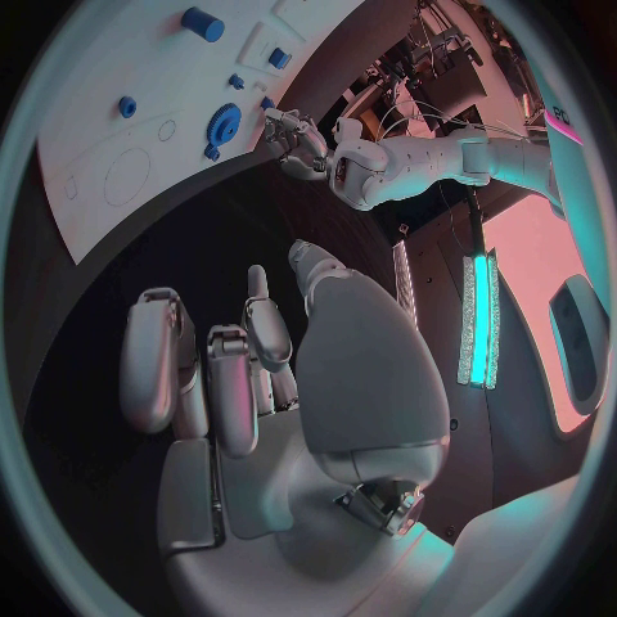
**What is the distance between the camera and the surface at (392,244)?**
280.0 cm

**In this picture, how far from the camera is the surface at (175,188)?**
21.6 cm

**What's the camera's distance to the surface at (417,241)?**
236.7 cm

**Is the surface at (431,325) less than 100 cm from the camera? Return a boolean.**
False

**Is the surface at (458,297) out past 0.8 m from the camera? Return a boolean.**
True

